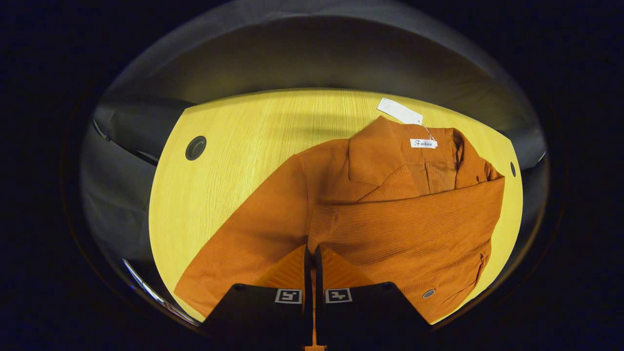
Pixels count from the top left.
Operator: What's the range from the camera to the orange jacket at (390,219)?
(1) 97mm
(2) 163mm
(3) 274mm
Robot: 2
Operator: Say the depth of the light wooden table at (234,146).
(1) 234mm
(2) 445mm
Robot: 1
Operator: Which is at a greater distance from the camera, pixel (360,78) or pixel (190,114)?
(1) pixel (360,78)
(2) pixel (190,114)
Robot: 2
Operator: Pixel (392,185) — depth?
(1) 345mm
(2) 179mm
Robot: 2
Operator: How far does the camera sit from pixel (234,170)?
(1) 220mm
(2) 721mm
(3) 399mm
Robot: 1
